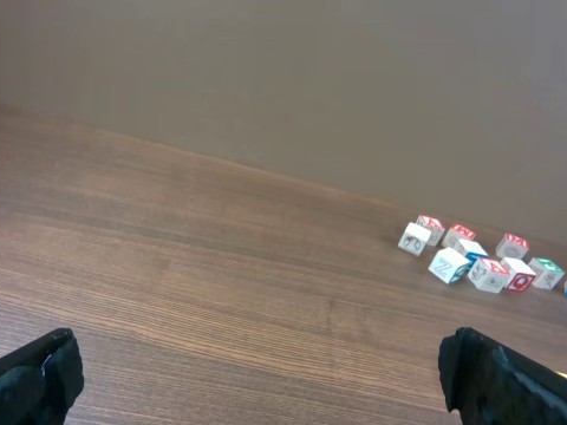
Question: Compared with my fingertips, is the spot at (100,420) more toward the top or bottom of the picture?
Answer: Bottom.

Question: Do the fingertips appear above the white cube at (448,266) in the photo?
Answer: No.

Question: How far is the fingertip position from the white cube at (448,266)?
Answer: 0.431 meters.

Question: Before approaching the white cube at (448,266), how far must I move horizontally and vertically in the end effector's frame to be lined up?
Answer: Right by 0.219 meters; down by 0.190 meters.

